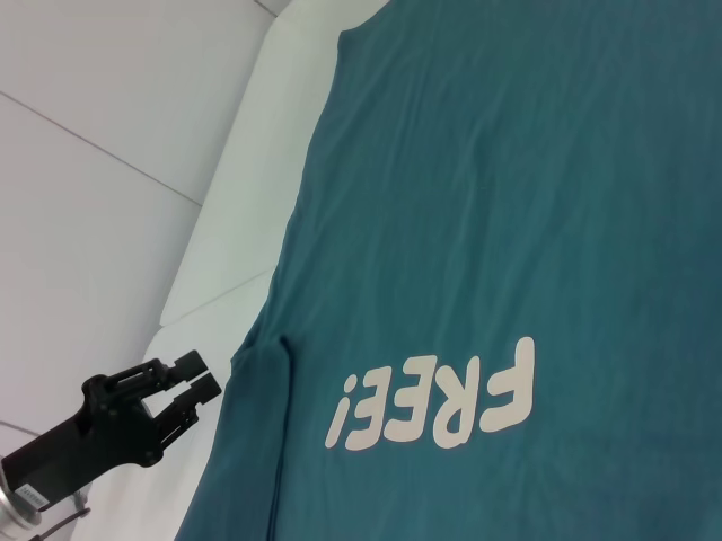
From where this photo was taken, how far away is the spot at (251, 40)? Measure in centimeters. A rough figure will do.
around 111 centimeters
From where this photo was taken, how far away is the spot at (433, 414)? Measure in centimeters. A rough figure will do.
around 38 centimeters
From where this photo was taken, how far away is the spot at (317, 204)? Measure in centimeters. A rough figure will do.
around 64 centimeters
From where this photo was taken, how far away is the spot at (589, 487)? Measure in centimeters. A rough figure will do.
around 28 centimeters
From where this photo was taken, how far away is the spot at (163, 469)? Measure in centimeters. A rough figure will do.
around 66 centimeters
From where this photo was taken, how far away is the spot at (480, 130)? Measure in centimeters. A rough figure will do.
around 47 centimeters
